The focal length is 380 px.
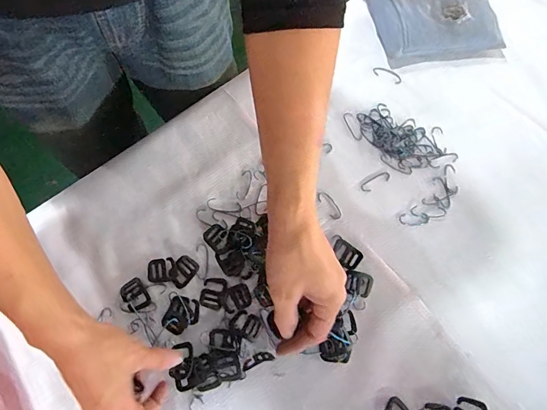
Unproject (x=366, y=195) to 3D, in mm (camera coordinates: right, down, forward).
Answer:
(108, -13, 470)

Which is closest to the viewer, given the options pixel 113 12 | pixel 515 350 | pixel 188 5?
pixel 113 12

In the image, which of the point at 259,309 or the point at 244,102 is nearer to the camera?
the point at 259,309

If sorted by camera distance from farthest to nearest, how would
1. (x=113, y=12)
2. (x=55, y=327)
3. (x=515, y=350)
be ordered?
(x=515, y=350), (x=113, y=12), (x=55, y=327)

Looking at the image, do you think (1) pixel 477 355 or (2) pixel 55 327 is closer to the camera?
(2) pixel 55 327

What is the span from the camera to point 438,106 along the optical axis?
0.527m

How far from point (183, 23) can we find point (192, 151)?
14.8 centimetres

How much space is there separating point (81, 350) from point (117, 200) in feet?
0.627

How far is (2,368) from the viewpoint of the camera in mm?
366

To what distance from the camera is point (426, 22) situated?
53.5 cm

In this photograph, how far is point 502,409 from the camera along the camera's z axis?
410 millimetres

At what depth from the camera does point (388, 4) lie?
0.537 m

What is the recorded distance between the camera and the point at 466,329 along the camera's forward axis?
435 mm

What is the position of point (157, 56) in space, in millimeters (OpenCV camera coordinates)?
(-141, -179, 433)

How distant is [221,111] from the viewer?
1.586ft

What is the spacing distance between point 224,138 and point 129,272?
19.7cm

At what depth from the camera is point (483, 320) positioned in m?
0.442

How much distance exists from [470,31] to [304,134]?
1.324ft

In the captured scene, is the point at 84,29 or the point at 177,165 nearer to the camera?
the point at 84,29

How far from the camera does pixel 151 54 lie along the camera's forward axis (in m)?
0.428

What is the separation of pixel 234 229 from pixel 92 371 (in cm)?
20.0

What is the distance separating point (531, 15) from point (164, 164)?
590mm

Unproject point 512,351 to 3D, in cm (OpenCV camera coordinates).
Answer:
(24.1, 14.8, 43.3)
